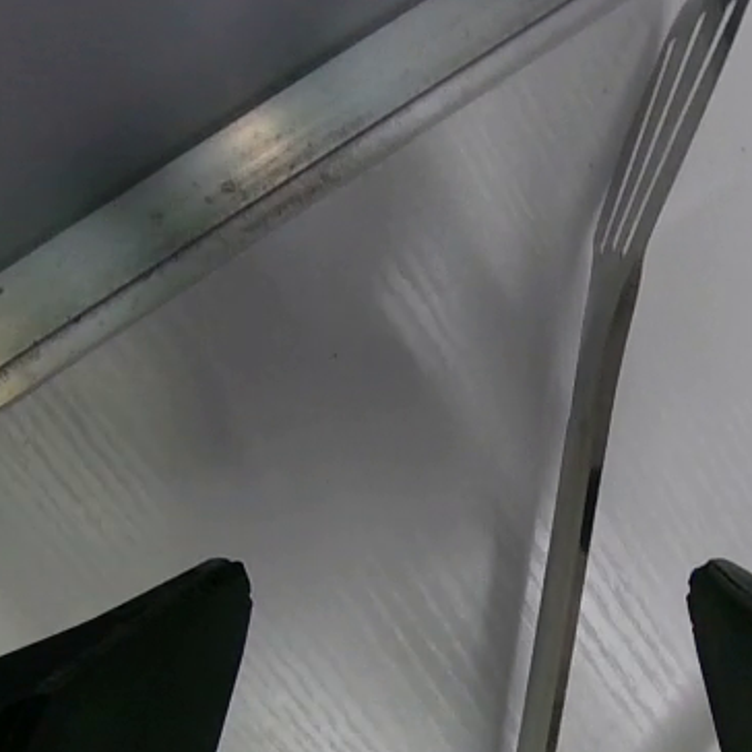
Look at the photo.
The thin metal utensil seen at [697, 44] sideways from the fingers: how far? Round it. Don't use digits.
five centimetres to the right

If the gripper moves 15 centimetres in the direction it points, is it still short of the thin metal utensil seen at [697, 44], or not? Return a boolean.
false

